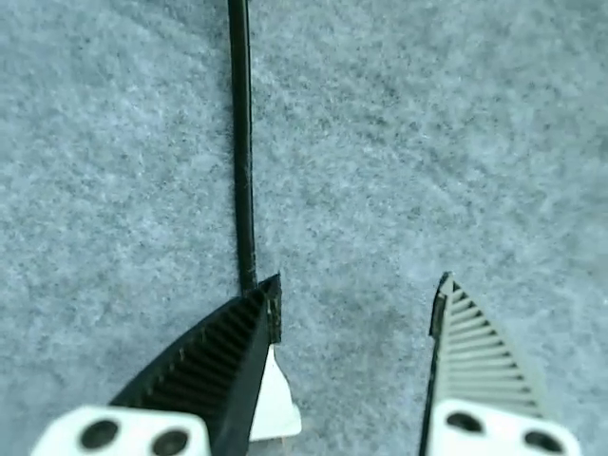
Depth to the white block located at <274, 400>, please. In this image, the depth of the white block located at <274, 400> is roughly 140 millimeters.
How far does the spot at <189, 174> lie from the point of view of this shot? The range from the camera to the spot at <189, 174> is 130 millimeters.
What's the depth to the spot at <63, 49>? From where the picture was taken, the spot at <63, 49> is about 124 millimeters away.
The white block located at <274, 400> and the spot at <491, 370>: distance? The distance from the white block located at <274, 400> to the spot at <491, 370> is 76 millimeters.
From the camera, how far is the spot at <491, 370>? The camera is separated from the spot at <491, 370> by 87 millimeters.
